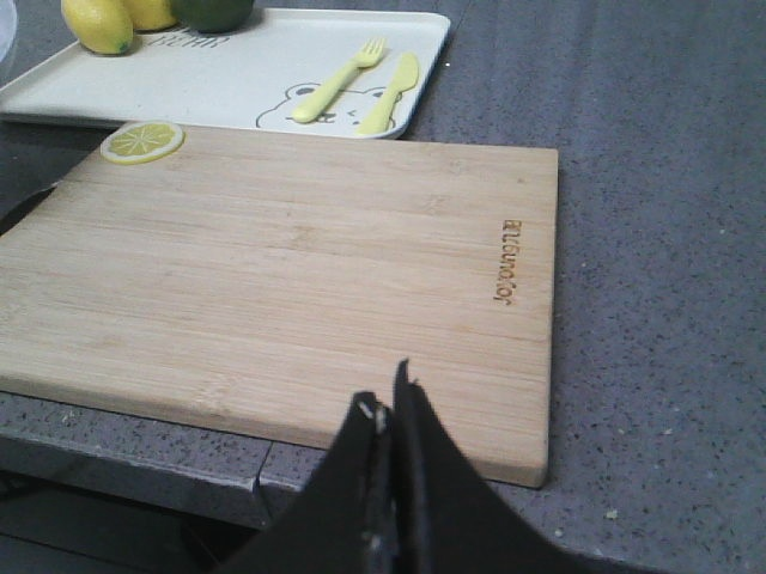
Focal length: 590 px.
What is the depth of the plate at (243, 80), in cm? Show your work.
Actual size ≈ 37.2 cm
Edges: (40, 64), (427, 75)
Apparent size = √((427 - 40)² + (75 - 64)²) = 387 px
Depth = focal length · actual size / apparent size = 590 · 37.2 / 387 = 56.7 cm
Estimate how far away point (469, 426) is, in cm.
24.3
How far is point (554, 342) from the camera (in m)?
0.292
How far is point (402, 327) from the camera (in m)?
0.284
